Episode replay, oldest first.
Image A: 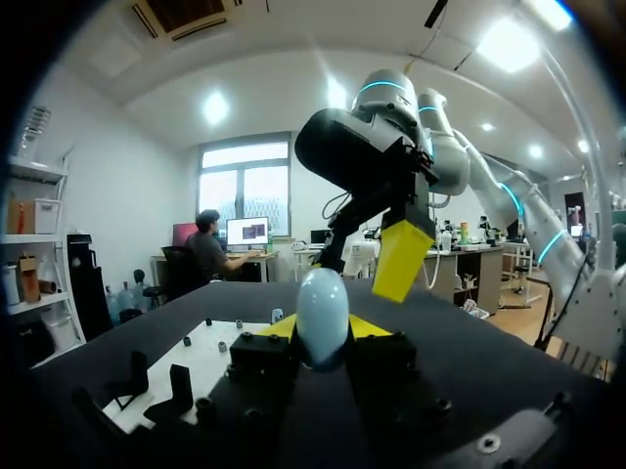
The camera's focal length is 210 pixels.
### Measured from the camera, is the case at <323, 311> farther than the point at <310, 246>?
no

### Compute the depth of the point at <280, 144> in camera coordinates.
2.90 m

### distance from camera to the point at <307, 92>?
1.88 m

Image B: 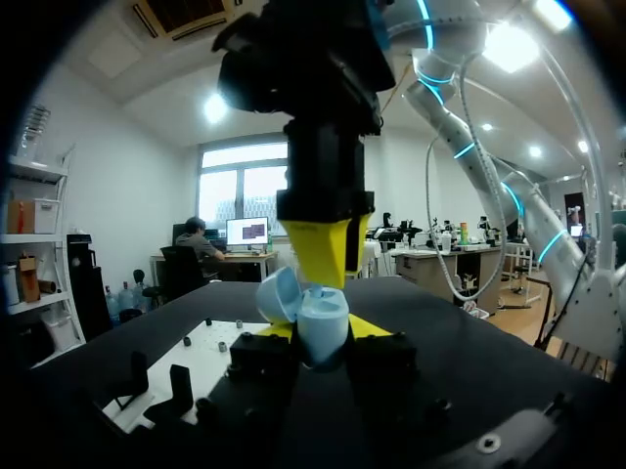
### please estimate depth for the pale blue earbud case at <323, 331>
0.08 m

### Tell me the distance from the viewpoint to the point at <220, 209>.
2.89 m

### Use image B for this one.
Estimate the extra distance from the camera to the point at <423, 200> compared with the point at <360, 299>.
2.27 m

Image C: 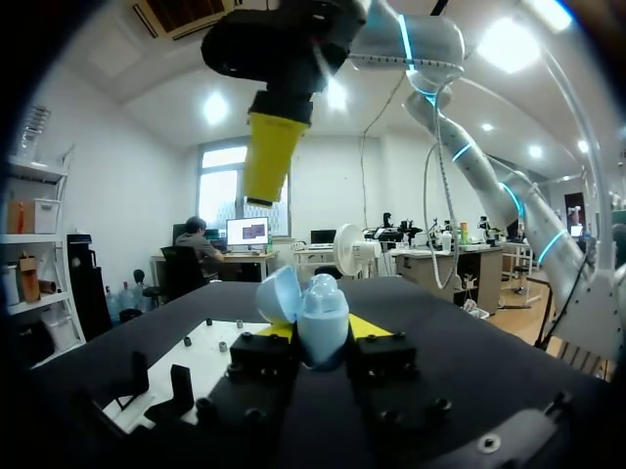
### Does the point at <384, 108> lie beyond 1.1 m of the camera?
yes

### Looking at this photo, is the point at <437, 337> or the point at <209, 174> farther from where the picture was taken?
the point at <209, 174>

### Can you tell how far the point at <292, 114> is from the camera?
0.07 m

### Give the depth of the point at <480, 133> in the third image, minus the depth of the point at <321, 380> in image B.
2.03 m

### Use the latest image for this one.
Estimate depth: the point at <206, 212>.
2.88 m

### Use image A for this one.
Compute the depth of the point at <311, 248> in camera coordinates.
2.27 m

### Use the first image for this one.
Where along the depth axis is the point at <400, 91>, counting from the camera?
0.21 m

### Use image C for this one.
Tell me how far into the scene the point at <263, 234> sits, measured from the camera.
2.37 m

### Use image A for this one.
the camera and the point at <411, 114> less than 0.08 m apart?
no

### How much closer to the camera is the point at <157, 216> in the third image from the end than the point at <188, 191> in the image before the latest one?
0.64 m

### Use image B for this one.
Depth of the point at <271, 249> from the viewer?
2.58 m

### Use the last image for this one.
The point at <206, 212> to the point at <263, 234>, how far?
1.31 m

